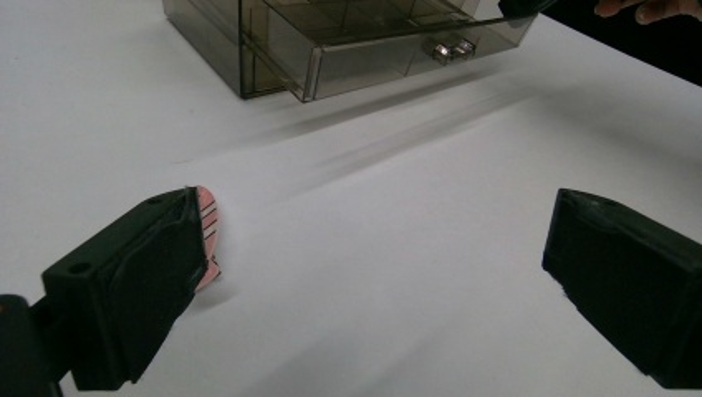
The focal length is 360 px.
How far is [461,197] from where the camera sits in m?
0.208

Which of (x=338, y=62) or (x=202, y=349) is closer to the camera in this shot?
(x=202, y=349)

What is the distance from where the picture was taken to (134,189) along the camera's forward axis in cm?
16.2

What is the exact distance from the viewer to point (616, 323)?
0.238 ft

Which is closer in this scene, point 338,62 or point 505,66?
point 338,62

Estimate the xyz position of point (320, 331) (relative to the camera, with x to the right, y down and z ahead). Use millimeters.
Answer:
(-11, 50, 135)

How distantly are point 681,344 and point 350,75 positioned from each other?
0.166m

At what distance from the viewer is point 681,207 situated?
0.253 m

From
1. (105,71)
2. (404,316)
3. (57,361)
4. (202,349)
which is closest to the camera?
(57,361)

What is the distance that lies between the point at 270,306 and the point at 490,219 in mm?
130

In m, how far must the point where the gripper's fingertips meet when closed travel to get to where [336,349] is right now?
0.055

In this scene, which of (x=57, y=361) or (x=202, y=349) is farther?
(x=202, y=349)

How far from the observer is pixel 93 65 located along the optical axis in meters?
0.225

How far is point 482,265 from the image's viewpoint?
175mm

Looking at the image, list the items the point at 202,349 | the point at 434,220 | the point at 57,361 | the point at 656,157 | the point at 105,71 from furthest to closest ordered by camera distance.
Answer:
the point at 656,157
the point at 105,71
the point at 434,220
the point at 202,349
the point at 57,361

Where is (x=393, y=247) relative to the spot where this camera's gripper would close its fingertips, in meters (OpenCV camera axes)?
(0.010, 0.017, 0.059)

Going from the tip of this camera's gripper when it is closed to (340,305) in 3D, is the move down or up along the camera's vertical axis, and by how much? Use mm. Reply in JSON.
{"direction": "down", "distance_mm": 37}

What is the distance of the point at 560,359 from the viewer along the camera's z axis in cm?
14.9

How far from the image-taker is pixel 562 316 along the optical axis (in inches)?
6.47

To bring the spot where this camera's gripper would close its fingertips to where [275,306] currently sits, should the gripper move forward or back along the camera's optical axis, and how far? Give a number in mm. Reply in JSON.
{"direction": "forward", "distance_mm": 25}

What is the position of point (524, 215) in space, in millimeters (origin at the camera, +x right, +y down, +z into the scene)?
(102, 10, 209)

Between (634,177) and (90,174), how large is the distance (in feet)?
1.150

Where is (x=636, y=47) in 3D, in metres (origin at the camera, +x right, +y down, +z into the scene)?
(0.421, -0.221, 0.521)

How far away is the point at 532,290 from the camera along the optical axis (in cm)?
17.1

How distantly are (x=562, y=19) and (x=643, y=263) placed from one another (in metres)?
0.655

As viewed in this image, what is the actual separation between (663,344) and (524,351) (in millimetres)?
94

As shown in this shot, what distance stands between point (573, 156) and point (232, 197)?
0.819 ft
